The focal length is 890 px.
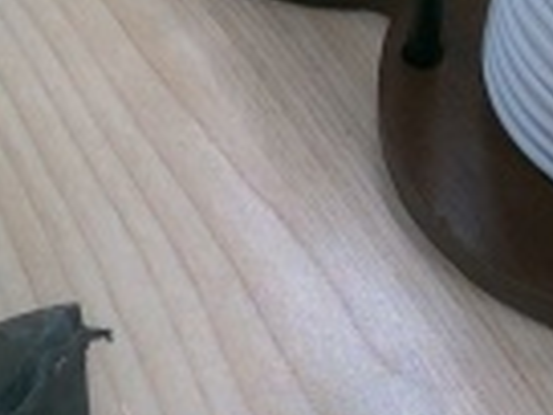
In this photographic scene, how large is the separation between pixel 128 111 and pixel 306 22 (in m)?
0.05

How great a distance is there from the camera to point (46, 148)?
19.6 centimetres

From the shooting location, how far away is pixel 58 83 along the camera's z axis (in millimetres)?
205

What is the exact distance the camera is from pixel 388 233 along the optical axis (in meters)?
0.18

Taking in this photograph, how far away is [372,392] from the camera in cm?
16.0

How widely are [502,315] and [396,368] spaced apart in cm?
2.3

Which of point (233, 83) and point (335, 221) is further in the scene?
point (233, 83)

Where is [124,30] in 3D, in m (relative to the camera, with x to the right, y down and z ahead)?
(-0.035, -0.040, 0.212)

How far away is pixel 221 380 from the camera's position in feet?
0.54

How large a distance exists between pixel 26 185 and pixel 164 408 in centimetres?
6.0

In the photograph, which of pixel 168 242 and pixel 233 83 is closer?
pixel 168 242

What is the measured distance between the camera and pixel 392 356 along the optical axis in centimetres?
16.4

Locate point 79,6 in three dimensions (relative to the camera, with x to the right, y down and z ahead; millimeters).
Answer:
(-46, -47, 217)

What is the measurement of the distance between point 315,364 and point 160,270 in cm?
3.7

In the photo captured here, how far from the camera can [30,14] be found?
0.712 feet

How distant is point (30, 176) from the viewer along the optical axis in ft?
0.63

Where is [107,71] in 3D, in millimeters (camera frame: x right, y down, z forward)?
(-38, -30, 206)

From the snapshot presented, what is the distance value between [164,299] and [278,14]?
7.5 cm

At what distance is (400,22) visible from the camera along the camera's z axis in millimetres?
191

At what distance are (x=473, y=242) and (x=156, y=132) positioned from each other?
0.07 meters
